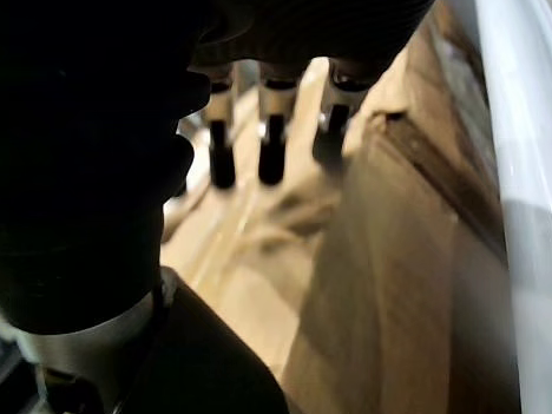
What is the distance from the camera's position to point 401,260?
12.8 cm

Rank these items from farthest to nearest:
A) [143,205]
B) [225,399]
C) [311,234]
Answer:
[311,234], [225,399], [143,205]

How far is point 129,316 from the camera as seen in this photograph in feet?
0.262

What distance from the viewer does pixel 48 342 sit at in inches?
2.98

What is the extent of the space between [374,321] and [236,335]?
42 mm

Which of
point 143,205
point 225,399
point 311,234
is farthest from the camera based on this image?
point 311,234

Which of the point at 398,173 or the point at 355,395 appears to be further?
the point at 398,173

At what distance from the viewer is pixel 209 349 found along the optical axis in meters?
0.092

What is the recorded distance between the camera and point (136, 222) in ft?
0.215

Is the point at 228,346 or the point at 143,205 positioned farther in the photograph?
the point at 228,346

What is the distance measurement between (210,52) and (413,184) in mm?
99

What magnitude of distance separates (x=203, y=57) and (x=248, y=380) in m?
0.084

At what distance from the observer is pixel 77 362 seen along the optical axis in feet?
0.258

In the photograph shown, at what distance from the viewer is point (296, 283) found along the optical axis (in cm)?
11.7

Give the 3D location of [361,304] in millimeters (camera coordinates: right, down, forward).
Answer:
(26, 30, 114)

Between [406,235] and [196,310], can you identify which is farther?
[406,235]

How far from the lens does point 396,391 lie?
0.341 feet

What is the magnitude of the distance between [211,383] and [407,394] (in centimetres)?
5.4

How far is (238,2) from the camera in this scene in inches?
2.37

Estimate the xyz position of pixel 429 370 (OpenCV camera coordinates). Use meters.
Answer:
(0.043, 0.047, 0.110)

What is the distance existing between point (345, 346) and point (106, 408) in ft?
0.216

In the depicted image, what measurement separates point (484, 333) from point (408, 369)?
0.116ft

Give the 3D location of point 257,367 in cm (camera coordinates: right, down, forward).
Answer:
(-0.4, 3.6, 8.0)
